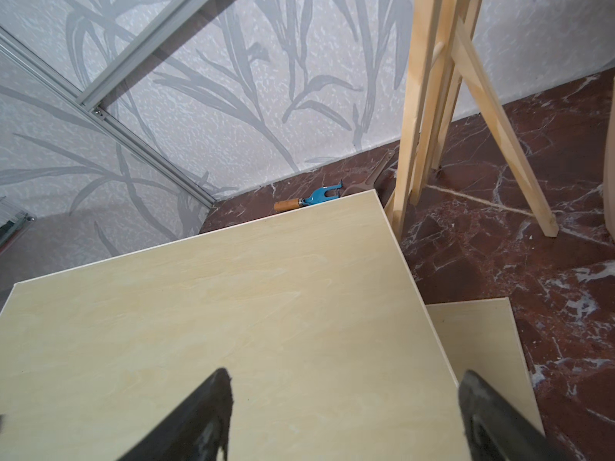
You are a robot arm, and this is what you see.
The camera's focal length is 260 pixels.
How far does the arm still need to advance before the fingertips are even with the bare wooden easel located at 444,61?
a) 1.6 inches
b) 7.4 inches
c) 0.7 inches
d) 3.4 inches
Answer: b
Compute the lateral displacement of the bare wooden easel located at 444,61 from the center of the fingertips.
a) 3.2 inches left
b) 3.2 inches right
Answer: b
up or down in the cam view to aim at the bare wooden easel located at 444,61
a) up
b) down
Answer: a
